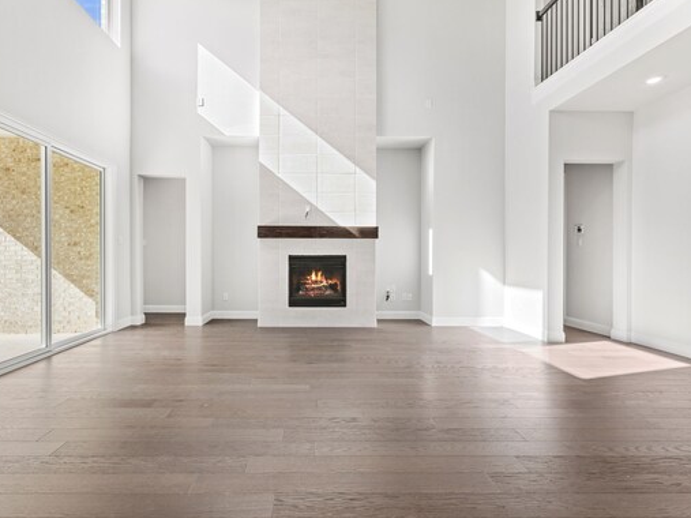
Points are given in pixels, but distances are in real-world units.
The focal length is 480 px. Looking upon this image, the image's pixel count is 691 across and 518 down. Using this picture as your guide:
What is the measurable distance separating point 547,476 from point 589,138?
182 inches

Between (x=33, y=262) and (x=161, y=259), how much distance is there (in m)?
3.21

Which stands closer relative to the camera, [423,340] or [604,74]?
[604,74]

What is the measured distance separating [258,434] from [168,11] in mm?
6356

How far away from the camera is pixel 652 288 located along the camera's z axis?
212 inches

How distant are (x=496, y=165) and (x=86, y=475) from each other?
6.26 meters

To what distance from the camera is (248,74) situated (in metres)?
6.77

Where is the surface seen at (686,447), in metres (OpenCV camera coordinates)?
(1.77, 0.98, 2.53)

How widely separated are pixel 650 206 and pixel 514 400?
11.2 ft

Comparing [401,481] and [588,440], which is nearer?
[401,481]

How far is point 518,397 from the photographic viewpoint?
342 cm

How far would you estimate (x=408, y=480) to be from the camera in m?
2.15

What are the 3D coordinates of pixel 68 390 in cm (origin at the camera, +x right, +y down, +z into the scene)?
(-203, 96, 351)

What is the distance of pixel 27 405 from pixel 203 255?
389 cm

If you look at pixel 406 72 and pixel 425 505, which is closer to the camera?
pixel 425 505

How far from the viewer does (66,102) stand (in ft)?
16.2

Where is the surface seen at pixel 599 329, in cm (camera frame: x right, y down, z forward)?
(327, 90, 625)

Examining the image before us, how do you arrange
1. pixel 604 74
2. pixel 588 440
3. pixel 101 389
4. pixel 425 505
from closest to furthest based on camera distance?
pixel 425 505, pixel 588 440, pixel 101 389, pixel 604 74

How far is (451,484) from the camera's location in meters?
2.11

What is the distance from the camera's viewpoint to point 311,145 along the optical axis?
668 centimetres

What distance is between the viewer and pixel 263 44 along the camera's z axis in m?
6.63

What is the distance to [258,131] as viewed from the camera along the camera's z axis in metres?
6.79

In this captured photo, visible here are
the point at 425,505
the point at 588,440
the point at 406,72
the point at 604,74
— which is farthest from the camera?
the point at 406,72
